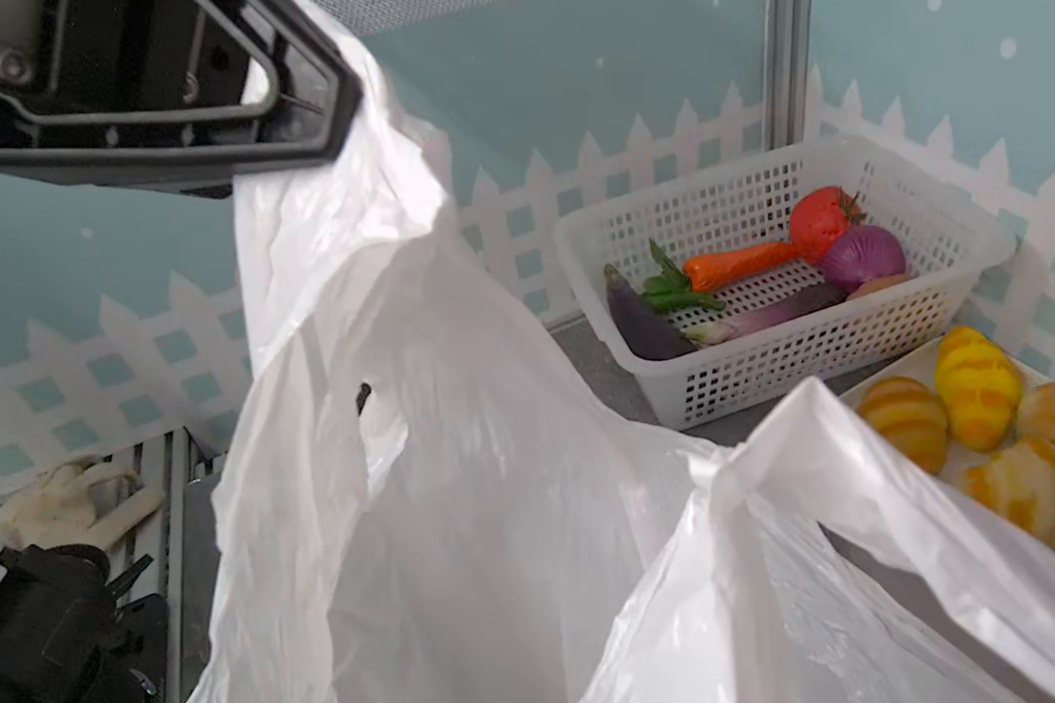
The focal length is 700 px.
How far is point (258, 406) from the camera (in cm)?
13.1
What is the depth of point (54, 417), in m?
0.660
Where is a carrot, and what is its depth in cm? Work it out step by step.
Pixel: (717, 268)
Endpoints: (689, 278), (788, 242)
Span in pixels = sqrt((788 - 689)**2 + (278 - 242)**2) = 105 px
Physical span ~ 11.6 cm
Distance from the camera = focal length * physical span / span in pixels = 700 * 11.6 / 105 = 77.3 cm
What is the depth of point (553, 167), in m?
0.739
